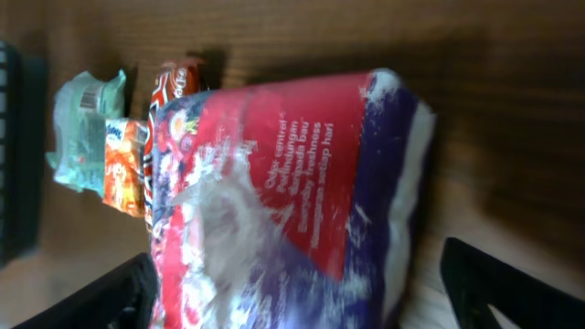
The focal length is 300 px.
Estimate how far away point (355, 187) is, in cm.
8.3
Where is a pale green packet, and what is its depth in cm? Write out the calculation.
Position in the image: (90, 97)
Edges: (75, 189), (93, 77)
Apparent size = sqrt((93 - 75)^2 + (189 - 77)^2) = 113 px
Physical size ≈ 10.5 cm
Depth = focal length * physical size / apparent size = 300 * 10.5 / 113 = 27.9 cm
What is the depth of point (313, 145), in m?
0.09
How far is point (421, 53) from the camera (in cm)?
12.0
